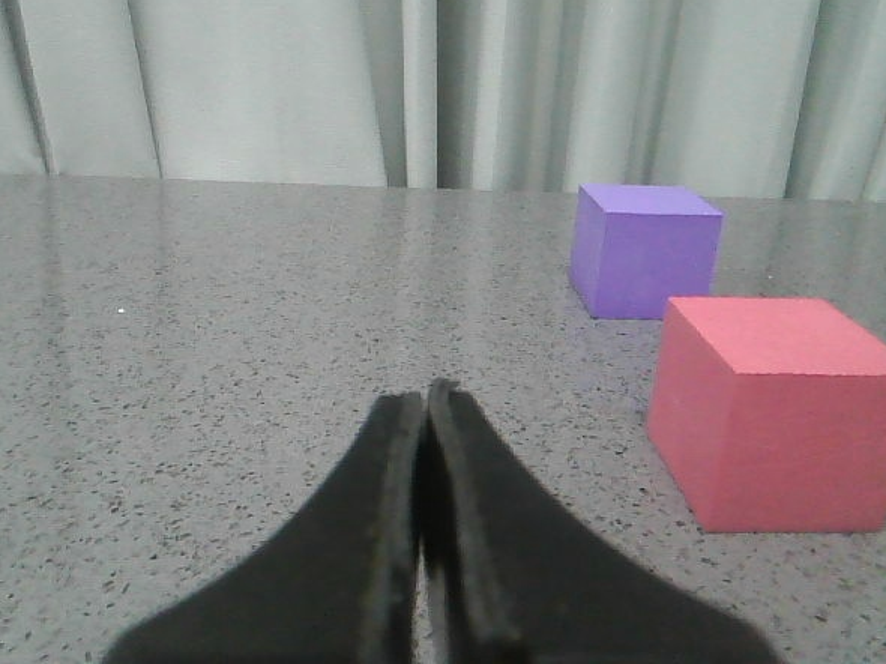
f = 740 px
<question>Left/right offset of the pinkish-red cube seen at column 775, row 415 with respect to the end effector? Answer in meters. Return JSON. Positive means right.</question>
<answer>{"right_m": 0.110}</answer>
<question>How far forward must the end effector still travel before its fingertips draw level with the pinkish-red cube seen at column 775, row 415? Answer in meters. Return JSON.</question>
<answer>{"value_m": 0.099}</answer>
